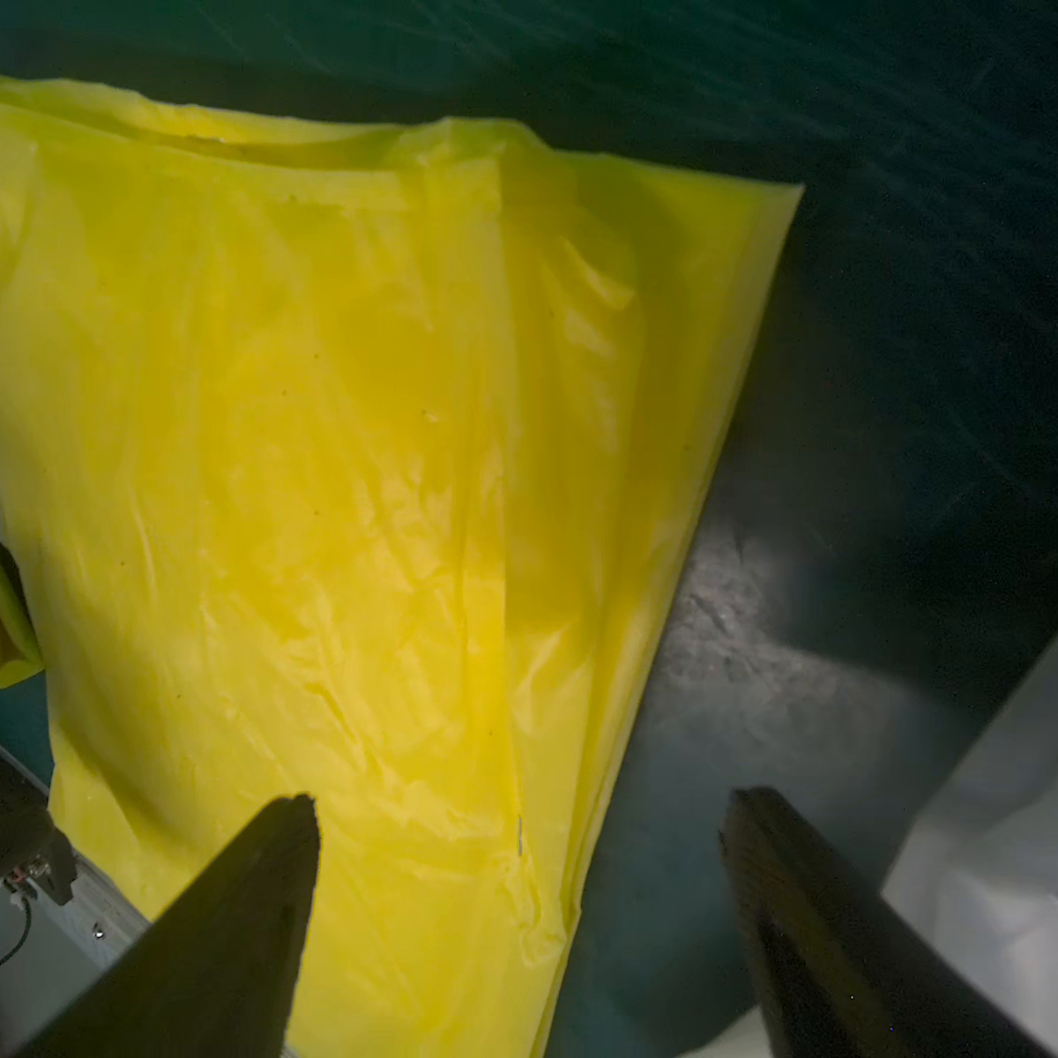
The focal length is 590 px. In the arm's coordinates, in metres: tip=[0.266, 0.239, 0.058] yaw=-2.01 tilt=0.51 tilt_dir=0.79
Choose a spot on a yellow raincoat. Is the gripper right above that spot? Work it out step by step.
Yellow raincoat: pixel (322, 459)
Spot straight below the gripper: (582, 732)
Gap right in the picture ~ -0.060 m
Gap up in the picture ~ 0.049 m
Picture right, in the arm's axes = (cos(yaw), sin(yaw)) = (cos(-2.01), sin(-2.01)) = (-0.425, -0.905)
Picture up, in the arm's axes = (-sin(yaw), cos(yaw)) = (0.905, -0.425)
Move = gap right * picture right + gap up * picture up = -0.060 * (-0.425, -0.905) + 0.049 * (0.905, -0.425) = (0.070, 0.033) m
Goal = tip + move = (0.266, 0.239) + (0.070, 0.033) = (0.336, 0.272) m
Distance to move = sqrt(0.070**2 + 0.033**2) = 0.077 m
Lined up (within 0.02 m)? 0.077 >= 0.02, so no
